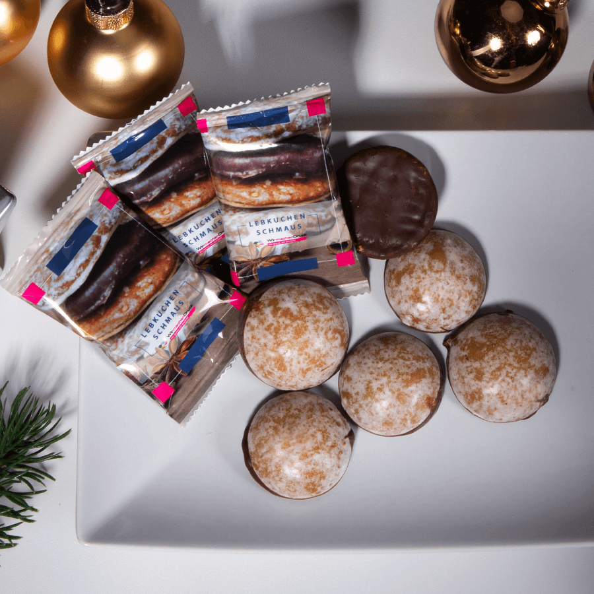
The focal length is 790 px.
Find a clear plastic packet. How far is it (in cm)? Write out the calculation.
Location: (281, 191)
Endpoints: (251, 102), (336, 296)
Span in pixels = sqrt((336 - 251)**2 + (296 - 102)**2) = 212 px
Physical span ~ 9.3 cm
Depth = focal length * physical span / span in pixels = 790 * 9.3 / 212 = 34.7 cm
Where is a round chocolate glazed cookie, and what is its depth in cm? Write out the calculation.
Location: (387, 200)
Endpoints: (373, 147), (400, 253)
Span in pixels = sqrt((400 - 373)**2 + (253 - 147)**2) = 109 px
Physical span ~ 4.9 cm
Depth = focal length * physical span / span in pixels = 790 * 4.9 / 109 = 35.5 cm
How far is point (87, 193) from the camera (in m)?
0.343
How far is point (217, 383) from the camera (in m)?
0.368
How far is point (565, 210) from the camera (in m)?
0.375
